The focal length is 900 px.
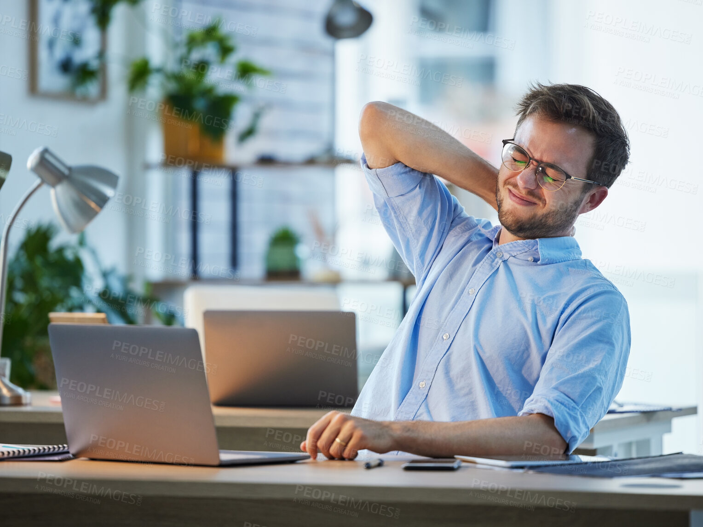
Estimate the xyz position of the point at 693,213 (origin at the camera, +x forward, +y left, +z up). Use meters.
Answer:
(4.02, -1.54, 0.22)

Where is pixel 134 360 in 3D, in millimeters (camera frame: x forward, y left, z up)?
(1363, 328, -147)

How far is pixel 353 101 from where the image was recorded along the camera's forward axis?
16.5ft

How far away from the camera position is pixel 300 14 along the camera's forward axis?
16.1 ft

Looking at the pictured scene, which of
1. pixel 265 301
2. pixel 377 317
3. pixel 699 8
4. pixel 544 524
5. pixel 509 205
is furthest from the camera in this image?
pixel 377 317

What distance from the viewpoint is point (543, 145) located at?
175 cm

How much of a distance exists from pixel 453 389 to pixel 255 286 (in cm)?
281

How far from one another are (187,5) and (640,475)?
3988mm

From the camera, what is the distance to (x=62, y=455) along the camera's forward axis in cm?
148

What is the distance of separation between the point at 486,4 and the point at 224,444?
11.7 feet

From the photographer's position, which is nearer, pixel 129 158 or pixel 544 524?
pixel 544 524

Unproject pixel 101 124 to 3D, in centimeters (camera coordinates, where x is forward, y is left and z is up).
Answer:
(436, 120, 67)

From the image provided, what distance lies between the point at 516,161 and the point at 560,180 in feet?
0.31

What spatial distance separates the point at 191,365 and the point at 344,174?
380cm

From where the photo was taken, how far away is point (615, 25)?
4328 mm

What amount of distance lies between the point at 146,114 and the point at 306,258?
1.07 metres

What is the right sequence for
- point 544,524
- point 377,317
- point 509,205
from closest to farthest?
point 544,524
point 509,205
point 377,317

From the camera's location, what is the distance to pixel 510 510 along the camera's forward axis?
117 cm

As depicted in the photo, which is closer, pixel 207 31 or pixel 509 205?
pixel 509 205

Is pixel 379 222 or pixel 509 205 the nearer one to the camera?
pixel 509 205

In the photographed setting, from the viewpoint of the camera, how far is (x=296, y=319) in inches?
84.4

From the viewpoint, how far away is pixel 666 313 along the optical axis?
417 centimetres

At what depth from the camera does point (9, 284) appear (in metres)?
3.57
